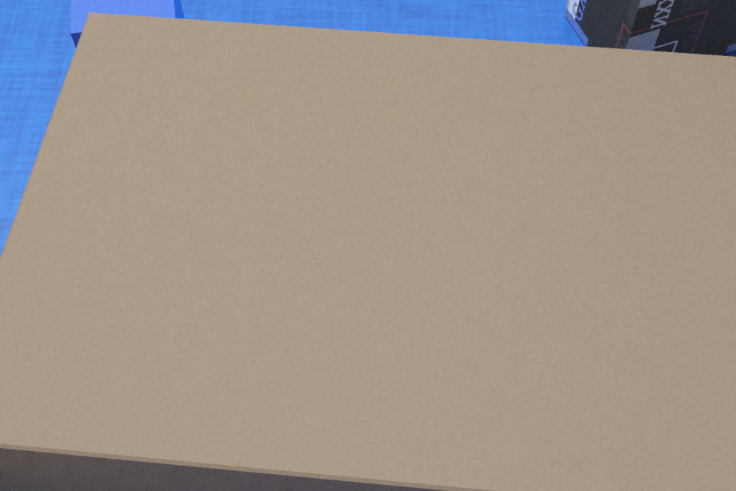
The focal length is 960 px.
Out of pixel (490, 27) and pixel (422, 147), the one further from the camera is pixel (490, 27).
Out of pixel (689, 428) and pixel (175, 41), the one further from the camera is pixel (175, 41).
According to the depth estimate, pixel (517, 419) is 0.230 meters from the camera.
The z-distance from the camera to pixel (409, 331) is 0.243 meters.
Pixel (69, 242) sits 0.258 meters from the camera.
